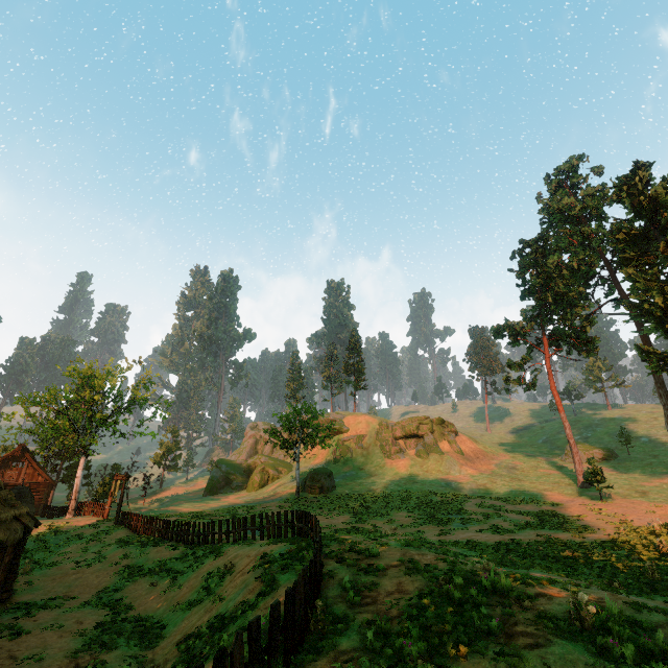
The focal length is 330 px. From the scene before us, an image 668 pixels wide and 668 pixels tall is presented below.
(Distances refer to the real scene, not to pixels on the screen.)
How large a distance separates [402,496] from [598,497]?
17.6 metres

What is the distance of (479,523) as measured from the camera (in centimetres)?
2456

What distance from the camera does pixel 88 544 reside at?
2366cm

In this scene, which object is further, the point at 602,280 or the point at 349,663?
the point at 602,280

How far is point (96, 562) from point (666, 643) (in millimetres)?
26222

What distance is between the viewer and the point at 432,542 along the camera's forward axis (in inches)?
680

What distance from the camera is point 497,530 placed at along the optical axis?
22406 millimetres

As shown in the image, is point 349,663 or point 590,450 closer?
point 349,663

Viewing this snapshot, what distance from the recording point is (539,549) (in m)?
17.9

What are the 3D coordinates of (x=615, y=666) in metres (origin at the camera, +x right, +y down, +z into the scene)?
(4.74, 5.60, 5.62)

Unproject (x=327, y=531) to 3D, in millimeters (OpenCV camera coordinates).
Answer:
(-500, 14564, 24594)

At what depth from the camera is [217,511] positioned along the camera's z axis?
32.4 metres

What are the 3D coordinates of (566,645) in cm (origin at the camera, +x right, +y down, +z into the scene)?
(419, 563, 603)

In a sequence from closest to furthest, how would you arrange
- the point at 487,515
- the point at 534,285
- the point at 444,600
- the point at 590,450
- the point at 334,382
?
1. the point at 444,600
2. the point at 487,515
3. the point at 534,285
4. the point at 590,450
5. the point at 334,382

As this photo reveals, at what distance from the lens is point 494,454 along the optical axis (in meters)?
48.3

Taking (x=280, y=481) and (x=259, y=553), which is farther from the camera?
(x=280, y=481)

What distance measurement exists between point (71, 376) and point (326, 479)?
29916mm

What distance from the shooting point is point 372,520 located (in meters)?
28.4

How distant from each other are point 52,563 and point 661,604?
30323 mm

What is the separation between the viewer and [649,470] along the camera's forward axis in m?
38.3

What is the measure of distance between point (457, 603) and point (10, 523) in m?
19.7

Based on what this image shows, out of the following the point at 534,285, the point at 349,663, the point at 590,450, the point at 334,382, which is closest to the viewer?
the point at 349,663

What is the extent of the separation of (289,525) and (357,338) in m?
50.4
